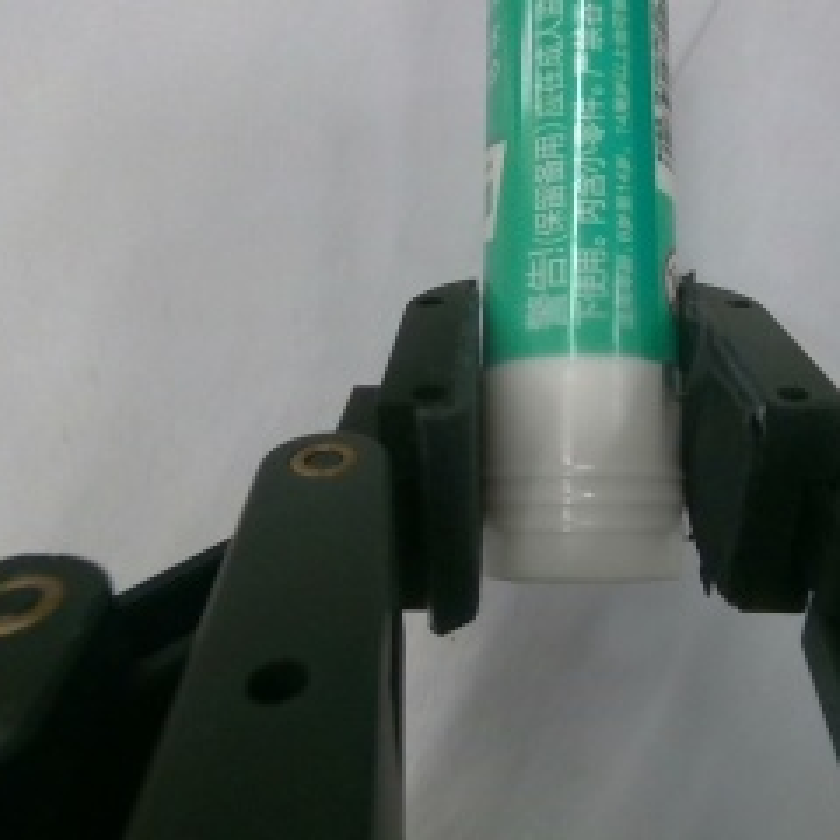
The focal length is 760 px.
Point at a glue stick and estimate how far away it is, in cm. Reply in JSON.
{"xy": [582, 498], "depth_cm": 8.6}
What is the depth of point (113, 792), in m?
0.061
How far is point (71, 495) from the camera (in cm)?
14.0
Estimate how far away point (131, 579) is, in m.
0.138
